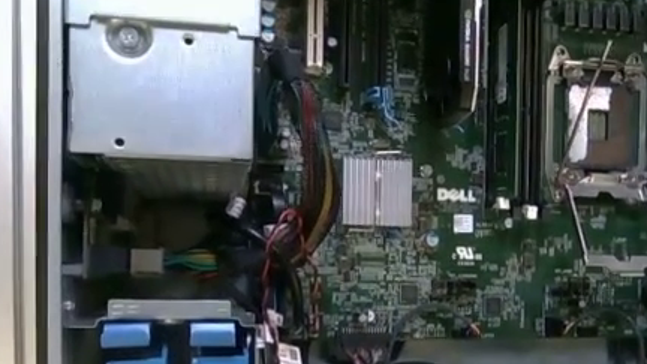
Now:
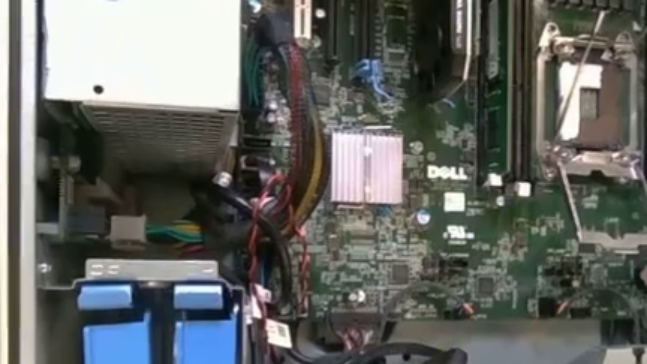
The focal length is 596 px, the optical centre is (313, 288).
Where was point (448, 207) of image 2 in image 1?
[457, 229]
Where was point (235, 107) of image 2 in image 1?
[248, 152]
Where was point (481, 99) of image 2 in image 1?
[490, 123]
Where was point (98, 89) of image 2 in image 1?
[119, 141]
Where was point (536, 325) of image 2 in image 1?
[544, 343]
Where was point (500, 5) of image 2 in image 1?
[510, 31]
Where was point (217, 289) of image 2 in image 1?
[231, 327]
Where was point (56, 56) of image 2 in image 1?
[79, 112]
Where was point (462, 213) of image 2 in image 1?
[470, 234]
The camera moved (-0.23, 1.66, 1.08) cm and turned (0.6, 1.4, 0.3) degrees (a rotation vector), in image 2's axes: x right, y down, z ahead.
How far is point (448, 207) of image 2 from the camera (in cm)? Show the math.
Same point in image 1: (457, 229)
Lens distortion: small
With the camera's turn undone = (457, 229) rotated by (-0.6, -1.4, -0.3) degrees = (441, 235)
Disparity in y = 235 − 207 = 28 px
Pixels from centre = 235 − 288 = -53 px
Depth = (focal length × move down − pixels from centre × move ahead) / disparity = (596 × 1.66 − (-53) × 1.08) / 28 = (989.36 − (-57.24)) / 28 = 1046.6 / 28 = 37.4 cm
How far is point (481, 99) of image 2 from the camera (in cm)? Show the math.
Same point in image 1: (490, 123)
Lens distortion: small
With the camera's turn undone = (490, 123) rotated by (-0.6, -1.4, -0.3) degrees = (473, 130)
Disparity in y = 130 − 99 = 31 px
Pixels from centre = 130 − 288 = -158 px
Depth = (focal length × move down − pixels from centre × move ahead) / disparity = (596 × 1.66 − (-158) × 1.08) / 31 = (989.36 − (-170.64)) / 31 = 1160 / 31 = 37.4 cm
